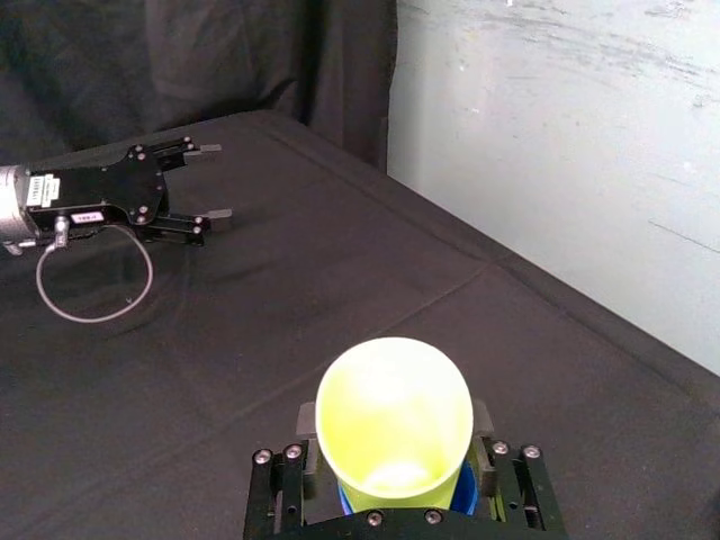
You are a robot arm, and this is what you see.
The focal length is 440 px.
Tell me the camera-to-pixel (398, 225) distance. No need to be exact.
52 cm
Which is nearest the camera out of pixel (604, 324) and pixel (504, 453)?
pixel (504, 453)
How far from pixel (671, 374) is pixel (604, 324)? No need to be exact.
6 cm
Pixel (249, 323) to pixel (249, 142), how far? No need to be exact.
41 cm
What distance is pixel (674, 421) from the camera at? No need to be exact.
32 cm
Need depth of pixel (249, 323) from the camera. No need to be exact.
41 cm
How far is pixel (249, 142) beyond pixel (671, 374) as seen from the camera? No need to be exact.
36 cm
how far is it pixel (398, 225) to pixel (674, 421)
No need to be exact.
32 cm
